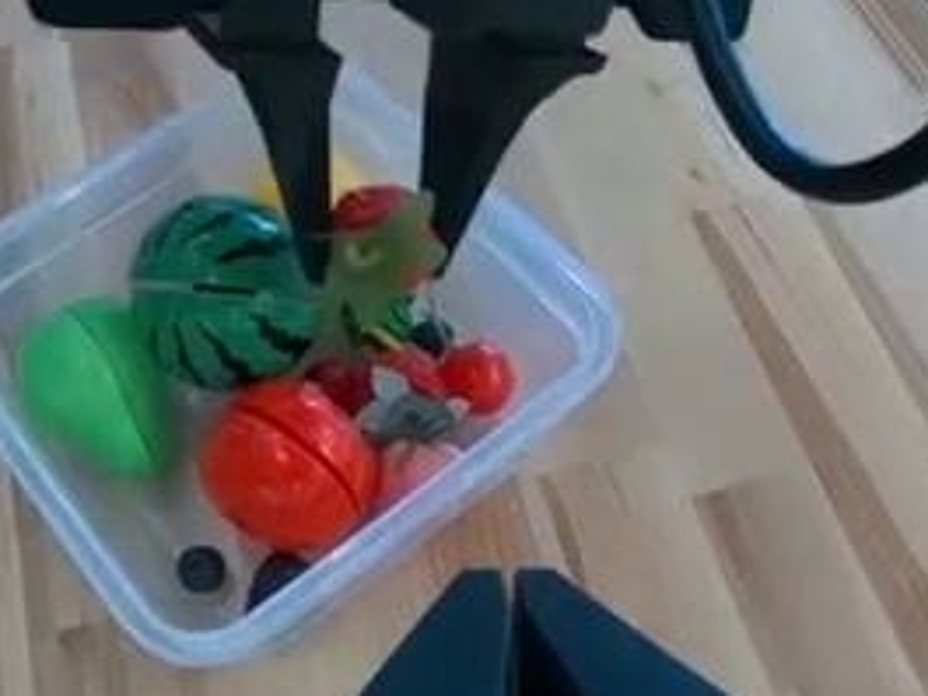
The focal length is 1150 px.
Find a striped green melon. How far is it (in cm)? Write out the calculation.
Location: (222, 292)
Opposite edges: (183, 206), (256, 380)
Apparent size = sqrt((256 - 183)**2 + (380 - 206)**2) = 189 px
Physical size ~ 6.3 cm
Distance = focal length * physical size / apparent size = 1150 * 6.3 / 189 = 38.3 cm
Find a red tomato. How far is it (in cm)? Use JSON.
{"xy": [478, 365], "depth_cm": 39.0}
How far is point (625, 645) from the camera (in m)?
0.09
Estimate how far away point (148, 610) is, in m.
0.35
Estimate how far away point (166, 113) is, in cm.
47.3
